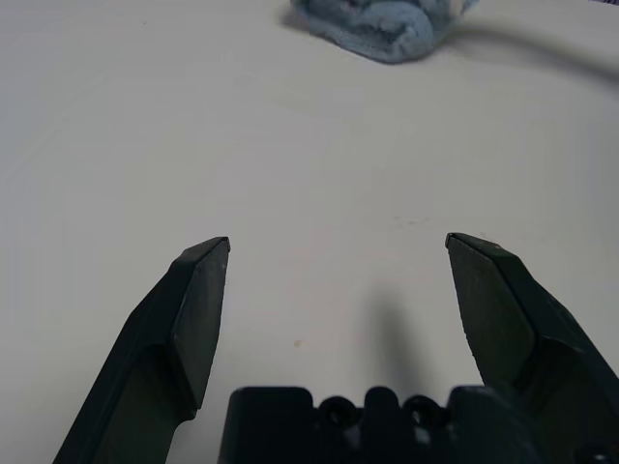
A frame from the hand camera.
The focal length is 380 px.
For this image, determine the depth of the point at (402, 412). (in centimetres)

6.0

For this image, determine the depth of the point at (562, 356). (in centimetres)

7.5

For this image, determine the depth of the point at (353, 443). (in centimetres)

5.6

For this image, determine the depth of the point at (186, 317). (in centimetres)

9.2

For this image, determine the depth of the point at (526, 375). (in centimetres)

8.1

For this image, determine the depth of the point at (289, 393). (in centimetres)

6.3

